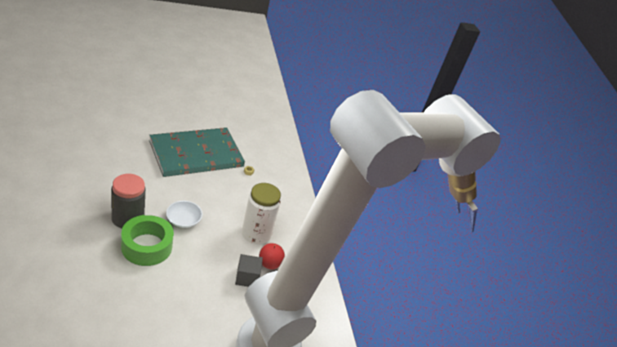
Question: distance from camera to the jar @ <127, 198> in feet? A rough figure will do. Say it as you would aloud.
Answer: four feet

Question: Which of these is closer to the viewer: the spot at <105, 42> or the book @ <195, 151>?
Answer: the book @ <195, 151>

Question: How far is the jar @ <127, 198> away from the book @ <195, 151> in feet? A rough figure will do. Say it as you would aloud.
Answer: one foot

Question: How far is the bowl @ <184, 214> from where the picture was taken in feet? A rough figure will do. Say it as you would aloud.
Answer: five feet

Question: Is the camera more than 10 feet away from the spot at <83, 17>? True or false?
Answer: false

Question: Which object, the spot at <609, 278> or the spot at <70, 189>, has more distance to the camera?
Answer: the spot at <609, 278>

